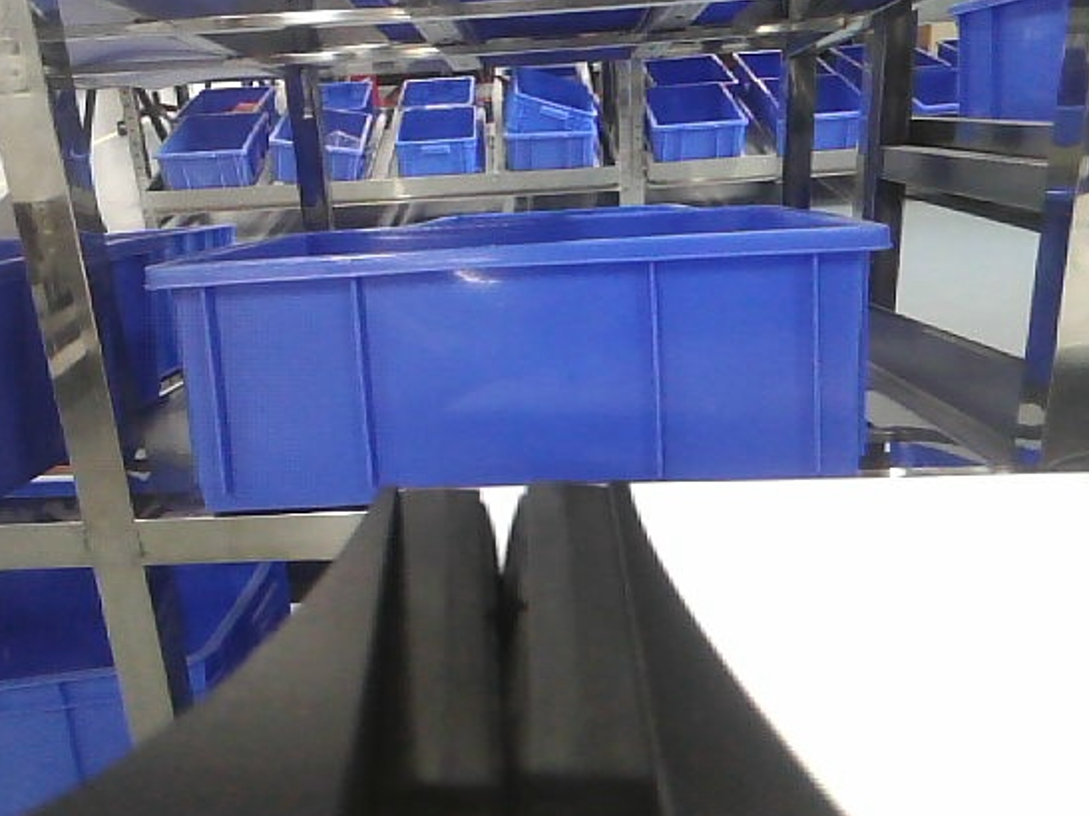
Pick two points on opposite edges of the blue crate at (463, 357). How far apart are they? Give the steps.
Actual size ~ 44.5 cm
Endpoints: (185, 375), (869, 332)
Size in pixels = sqrt((869 - 185)**2 + (375 - 332)**2) = 685 px
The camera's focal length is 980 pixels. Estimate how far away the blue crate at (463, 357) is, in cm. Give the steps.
Depth = focal length * actual size / size in pixels = 980 * 44.5 / 685 = 63.7 cm
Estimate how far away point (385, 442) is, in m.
0.65
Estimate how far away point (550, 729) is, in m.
0.08
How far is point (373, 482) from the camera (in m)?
0.65
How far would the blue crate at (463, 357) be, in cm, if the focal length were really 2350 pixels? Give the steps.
Depth = focal length * actual size / size in pixels = 2350 * 44.5 / 685 = 152.7 cm
